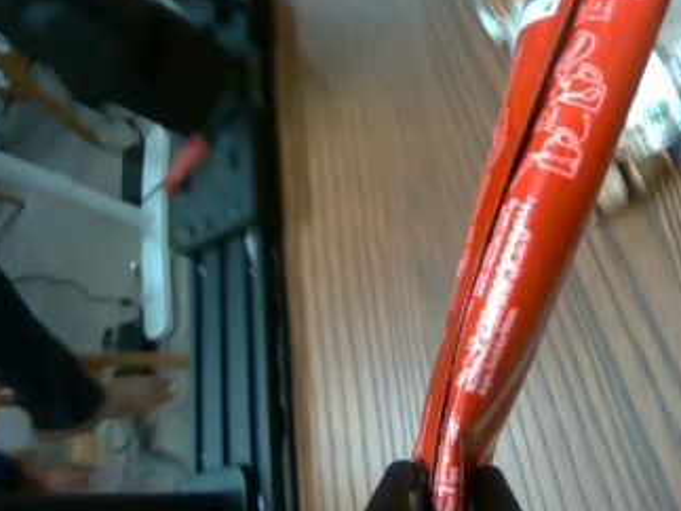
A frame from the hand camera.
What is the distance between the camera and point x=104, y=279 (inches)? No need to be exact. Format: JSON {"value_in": 73}
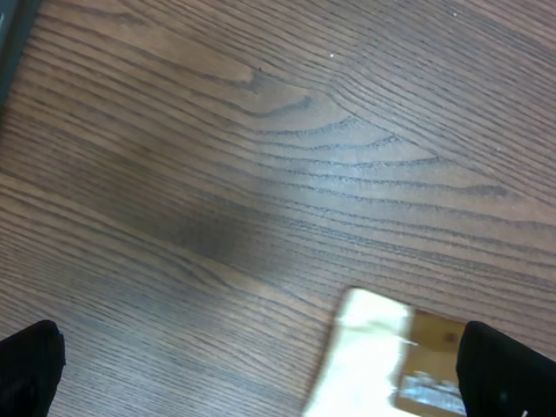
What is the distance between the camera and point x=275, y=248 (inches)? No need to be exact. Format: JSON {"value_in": 10}
